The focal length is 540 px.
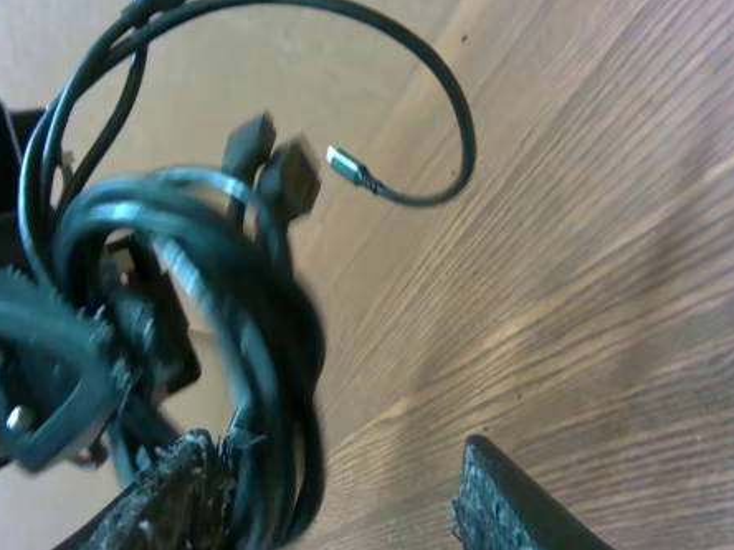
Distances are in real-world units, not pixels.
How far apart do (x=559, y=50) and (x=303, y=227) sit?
580 mm

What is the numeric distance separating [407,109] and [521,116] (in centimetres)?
23.3

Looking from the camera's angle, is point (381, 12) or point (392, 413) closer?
point (392, 413)

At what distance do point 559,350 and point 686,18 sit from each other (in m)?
0.17

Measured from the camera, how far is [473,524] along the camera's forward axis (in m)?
0.09

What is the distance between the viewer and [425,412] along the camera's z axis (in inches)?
14.91

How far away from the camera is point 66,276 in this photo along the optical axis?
0.450ft

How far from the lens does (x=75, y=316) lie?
13.5 cm

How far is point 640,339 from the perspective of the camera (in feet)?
0.77

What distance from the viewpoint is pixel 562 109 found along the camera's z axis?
12.97 inches

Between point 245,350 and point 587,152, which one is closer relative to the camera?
point 245,350

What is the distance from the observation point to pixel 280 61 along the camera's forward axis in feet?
1.97

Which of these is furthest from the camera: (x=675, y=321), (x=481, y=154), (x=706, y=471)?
(x=481, y=154)

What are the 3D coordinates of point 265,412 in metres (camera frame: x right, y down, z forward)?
(-0.019, 0.026, 0.101)

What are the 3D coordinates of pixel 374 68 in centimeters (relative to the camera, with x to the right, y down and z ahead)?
(0.8, -23.4, 60.2)

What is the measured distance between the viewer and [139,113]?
0.67 m

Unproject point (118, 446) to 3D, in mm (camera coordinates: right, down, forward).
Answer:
(-74, 51, 157)

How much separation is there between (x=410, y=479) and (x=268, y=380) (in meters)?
0.30

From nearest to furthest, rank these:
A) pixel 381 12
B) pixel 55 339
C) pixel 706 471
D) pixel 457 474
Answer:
pixel 55 339 → pixel 706 471 → pixel 457 474 → pixel 381 12

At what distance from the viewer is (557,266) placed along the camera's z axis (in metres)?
0.30

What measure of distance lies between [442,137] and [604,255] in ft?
0.81

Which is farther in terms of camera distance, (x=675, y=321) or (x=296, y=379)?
(x=675, y=321)

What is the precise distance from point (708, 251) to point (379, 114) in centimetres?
48.7
